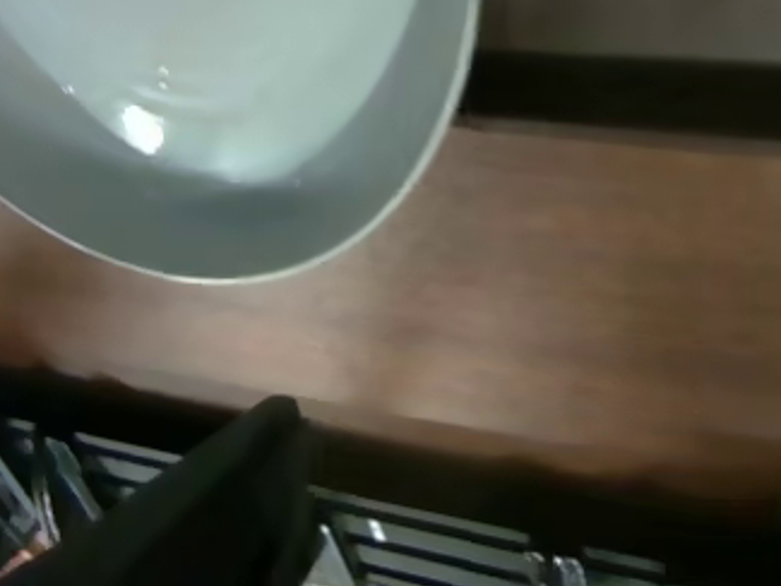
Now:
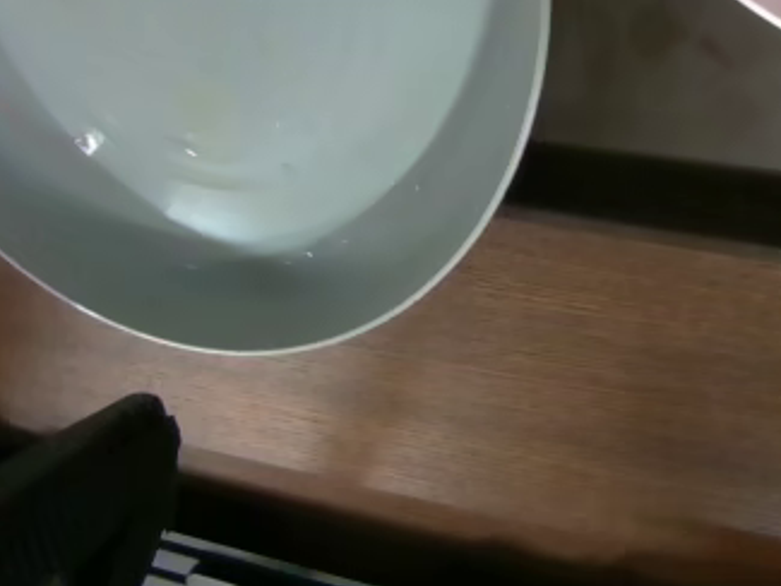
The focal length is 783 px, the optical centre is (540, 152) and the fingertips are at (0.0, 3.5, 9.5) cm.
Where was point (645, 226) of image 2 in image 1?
[613, 128]
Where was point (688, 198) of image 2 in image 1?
[657, 95]
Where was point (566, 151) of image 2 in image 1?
[533, 59]
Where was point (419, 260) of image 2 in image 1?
[385, 179]
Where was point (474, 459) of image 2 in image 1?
[484, 380]
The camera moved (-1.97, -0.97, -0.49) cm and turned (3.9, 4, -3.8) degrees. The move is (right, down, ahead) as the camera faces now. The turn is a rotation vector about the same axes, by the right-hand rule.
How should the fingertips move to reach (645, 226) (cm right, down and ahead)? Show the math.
Same point in image 1: (613, 128)
Lens distortion: small
With the camera's turn undone = (613, 128) rotated by (-3.9, -4, 3.8) degrees = (558, 184)
Disparity in x = 558 - 645 = -87 px
Pixels from centre = 558 - 540 = 18 px
Depth = (focal length * move right - pixels from centre * move ahead) / disparity = (783 * (-1.97) - 18 * (-0.49)) / (-87) = (-1542.51 - (-8.82)) / (-87) = -1533.69 / (-87) = 17.6 cm
Right of the camera = (x - centre x) * depth / focal length = (645 - 540) * 17.6 / 783 = 2.4 cm
Down from the camera = (y - centre y) * depth / focal length = (226 - 152) * 17.6 / 783 = 1.7 cm
From the fingertips = (right, down, depth) - fingertips = (2.4, 1.7, 17.6) - (0.0, 3.5, 9.5) = (2.4, -1.8, 8.1) cm
Would the fingertips close on that exact spot? no
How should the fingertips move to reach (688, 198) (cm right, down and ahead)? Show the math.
Same point in image 1: (657, 95)
Lens distortion: small
With the camera's turn undone = (657, 95) rotated by (-3.9, -4, 3.8) degrees = (603, 155)
Disparity in x = 603 - 688 = -85 px
Pixels from centre = 603 - 540 = 63 px
Depth = (focal length * move right - pixels from centre * move ahead) / disparity = (783 * (-1.97) - 63 * (-0.49)) / (-85) = (-1542.51 - (-30.87)) / (-85) = -1511.64 / (-85) = 17.8 cm
Right of the camera = (x - centre x) * depth / focal length = (688 - 540) * 17.8 / 783 = 3.4 cm
Down from the camera = (y - centre y) * depth / focal length = (198 - 152) * 17.8 / 783 = 1.0 cm
From the fingertips = (right, down, depth) - fingertips = (3.4, 1.0, 17.8) - (0.0, 3.5, 9.5) = (3.4, -2.5, 8.3) cm
Would the fingertips close on that exact spot? no
